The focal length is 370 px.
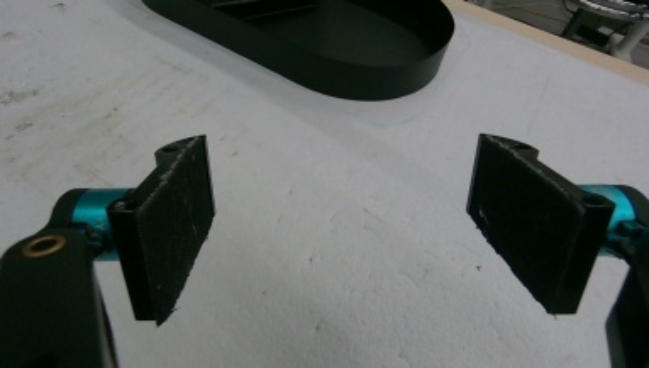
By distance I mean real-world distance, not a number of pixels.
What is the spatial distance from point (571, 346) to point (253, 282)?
0.155 metres

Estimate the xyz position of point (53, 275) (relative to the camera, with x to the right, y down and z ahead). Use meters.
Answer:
(-0.044, 0.015, 0.057)

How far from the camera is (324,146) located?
236mm

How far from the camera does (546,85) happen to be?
31.5 centimetres

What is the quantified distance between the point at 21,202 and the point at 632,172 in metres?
0.378

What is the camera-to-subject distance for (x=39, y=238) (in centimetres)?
6.7

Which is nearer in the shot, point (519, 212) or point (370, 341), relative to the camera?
point (519, 212)

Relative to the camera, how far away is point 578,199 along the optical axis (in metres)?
0.080

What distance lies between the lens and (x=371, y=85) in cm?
25.7

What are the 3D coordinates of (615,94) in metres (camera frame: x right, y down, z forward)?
(0.249, -0.077, 0.321)

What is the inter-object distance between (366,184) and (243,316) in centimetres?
10.4

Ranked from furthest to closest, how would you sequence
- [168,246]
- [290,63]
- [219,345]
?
[290,63]
[219,345]
[168,246]

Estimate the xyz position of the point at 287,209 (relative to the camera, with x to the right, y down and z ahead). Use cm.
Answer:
(-2.1, 1.4, 20.4)

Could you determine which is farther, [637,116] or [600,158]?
[637,116]

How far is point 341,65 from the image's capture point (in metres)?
0.244

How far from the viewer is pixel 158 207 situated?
0.262 feet

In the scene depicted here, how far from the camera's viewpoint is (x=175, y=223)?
3.45 inches

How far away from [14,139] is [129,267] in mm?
195

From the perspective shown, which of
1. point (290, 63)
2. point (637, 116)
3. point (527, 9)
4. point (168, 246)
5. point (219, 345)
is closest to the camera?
point (168, 246)

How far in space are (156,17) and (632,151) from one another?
1.255ft

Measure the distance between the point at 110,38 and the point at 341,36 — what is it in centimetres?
18.5

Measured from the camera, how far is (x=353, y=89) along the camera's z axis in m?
0.258

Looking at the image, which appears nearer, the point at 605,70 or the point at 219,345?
the point at 219,345
